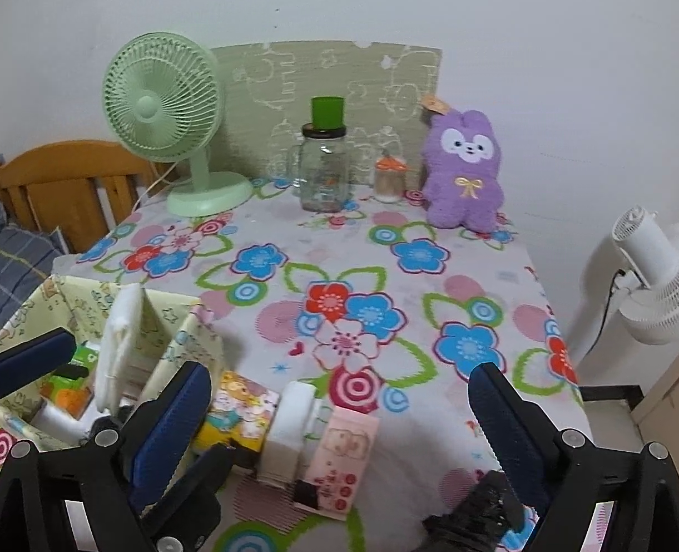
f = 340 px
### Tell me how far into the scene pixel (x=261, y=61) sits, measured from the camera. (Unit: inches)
21.5 in

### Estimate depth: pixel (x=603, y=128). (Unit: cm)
49.0 cm

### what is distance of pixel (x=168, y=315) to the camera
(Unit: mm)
250 mm

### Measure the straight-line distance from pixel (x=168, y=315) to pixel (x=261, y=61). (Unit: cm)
52.8 cm

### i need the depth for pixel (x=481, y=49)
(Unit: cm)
47.0 cm

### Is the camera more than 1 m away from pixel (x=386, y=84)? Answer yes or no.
no

